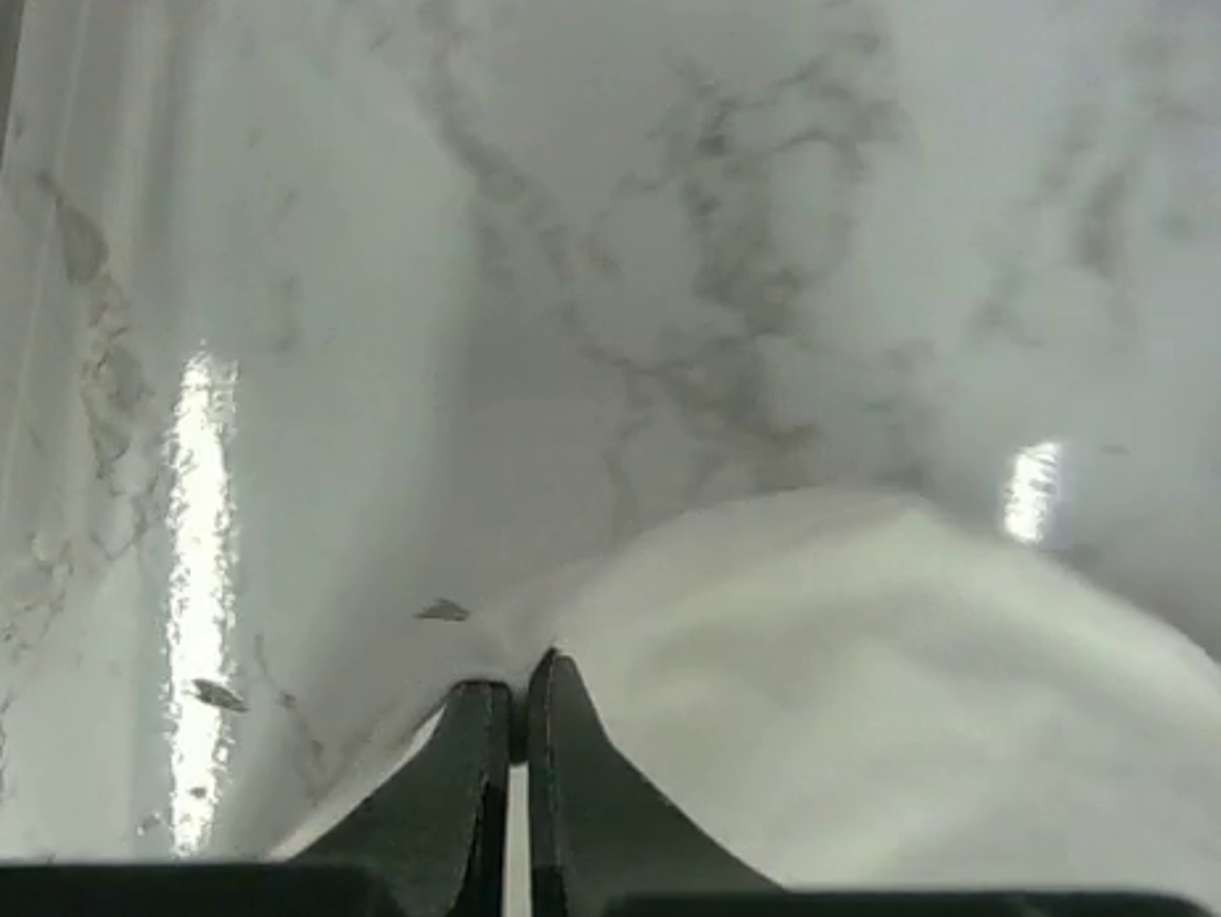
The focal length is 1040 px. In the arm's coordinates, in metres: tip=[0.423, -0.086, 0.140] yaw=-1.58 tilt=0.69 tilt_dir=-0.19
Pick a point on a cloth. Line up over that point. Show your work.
Cloth: at (862, 683)
Going straight down, the gripper lands at: (457, 525)
Error right in the picture ~ 0.114 m
Error up in the picture ~ -0.048 m
Picture right, in the arm's axes = (cos(yaw), sin(yaw)) = (cos(-1.58), sin(-1.58)) = (-0.009, -1.000)
Picture up, in the arm's axes = (-sin(yaw), cos(yaw)) = (1.000, -0.009)
Move = error right * picture right + error up * picture up = 0.114 * (-0.009, -1.000) + (-0.048) * (1.000, -0.009) = (-0.049, -0.114) m
Goal = tip + move = (0.423, -0.086) + (-0.049, -0.114) = (0.374, -0.200) m
Length of the move = sqrt((-0.049)**2 + (-0.114)**2) = 0.124 m
Lined up before moving (within 0.02 m)? 0.124 >= 0.02, so no
